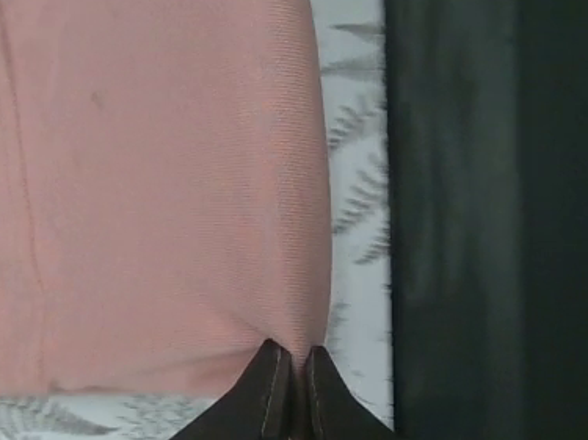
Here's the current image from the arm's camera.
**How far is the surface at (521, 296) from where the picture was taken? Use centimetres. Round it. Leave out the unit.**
30

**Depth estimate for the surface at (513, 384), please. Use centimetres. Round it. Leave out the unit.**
30

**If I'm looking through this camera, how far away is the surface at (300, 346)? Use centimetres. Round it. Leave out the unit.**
14

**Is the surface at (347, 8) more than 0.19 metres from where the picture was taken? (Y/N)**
Y.

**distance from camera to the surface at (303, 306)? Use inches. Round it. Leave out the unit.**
6

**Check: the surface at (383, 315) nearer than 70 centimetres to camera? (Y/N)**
Y.

